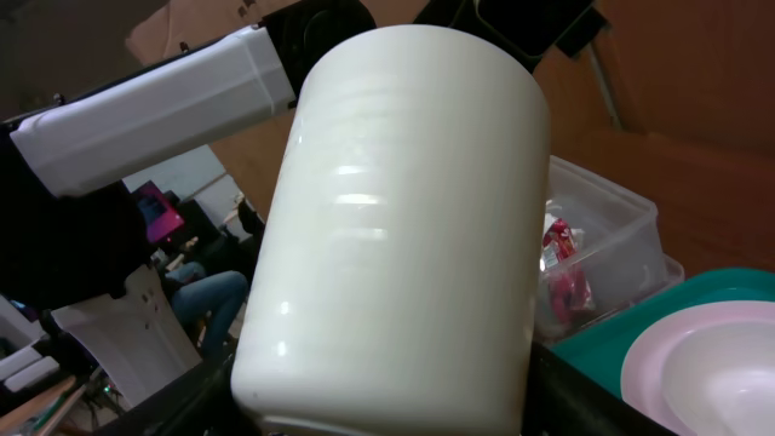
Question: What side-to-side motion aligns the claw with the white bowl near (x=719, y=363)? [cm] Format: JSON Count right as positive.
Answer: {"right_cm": 29.0}

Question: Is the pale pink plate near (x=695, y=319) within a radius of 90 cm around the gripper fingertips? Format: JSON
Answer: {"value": true}

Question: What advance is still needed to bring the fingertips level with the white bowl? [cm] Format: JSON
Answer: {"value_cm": 18.4}

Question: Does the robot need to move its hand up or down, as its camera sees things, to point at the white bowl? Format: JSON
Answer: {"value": "down"}

